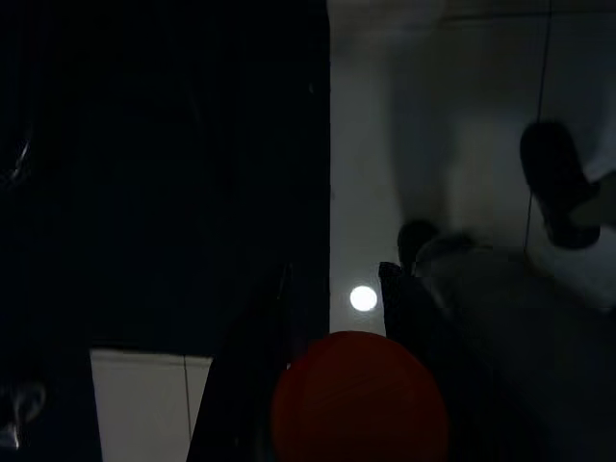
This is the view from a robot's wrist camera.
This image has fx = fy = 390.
### If you stretched a string from the spot at pixel (364,372) straight to the spot at pixel (465,66), how long would it be?
0.608 m

### Compute the depth of the spot at pixel (387,383) in camera coordinates.
0.064 m

### Find the depth of the spot at pixel (490,163).
0.591 m

### Between the spot at pixel (490,163) and the spot at pixel (461,141), how far is it?
0.057 m

